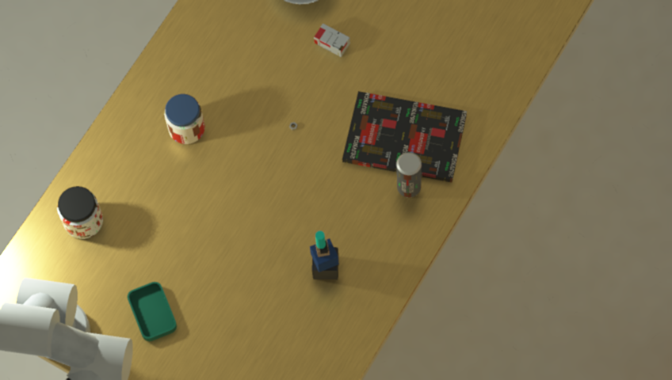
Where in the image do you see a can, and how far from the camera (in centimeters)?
[409,174], 430.9 centimeters

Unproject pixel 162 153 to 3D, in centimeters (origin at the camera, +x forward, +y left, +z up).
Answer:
(449.2, 38.8, 8.0)

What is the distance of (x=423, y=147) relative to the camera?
4.456m

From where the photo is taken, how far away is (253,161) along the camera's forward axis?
14.689 feet

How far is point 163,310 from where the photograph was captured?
434.5 centimetres

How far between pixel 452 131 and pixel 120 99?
0.753 meters

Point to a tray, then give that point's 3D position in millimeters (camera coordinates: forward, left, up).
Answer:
[151,311], at (4346, 397, -262)

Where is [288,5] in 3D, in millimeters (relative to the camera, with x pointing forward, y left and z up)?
(4625, 110, 425)

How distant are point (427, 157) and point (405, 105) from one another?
0.448 ft

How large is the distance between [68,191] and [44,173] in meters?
1.068

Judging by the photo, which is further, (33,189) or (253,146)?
(33,189)

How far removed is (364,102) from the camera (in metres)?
4.504

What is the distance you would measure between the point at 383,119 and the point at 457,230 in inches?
34.44

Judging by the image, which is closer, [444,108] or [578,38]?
[444,108]

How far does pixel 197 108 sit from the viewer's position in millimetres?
4416

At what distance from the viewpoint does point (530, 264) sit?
524.9 centimetres

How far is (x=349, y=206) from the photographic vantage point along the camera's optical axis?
4.427 m

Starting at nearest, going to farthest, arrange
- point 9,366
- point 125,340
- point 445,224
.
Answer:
point 125,340 → point 445,224 → point 9,366

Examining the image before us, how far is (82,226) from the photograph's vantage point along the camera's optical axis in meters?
4.349
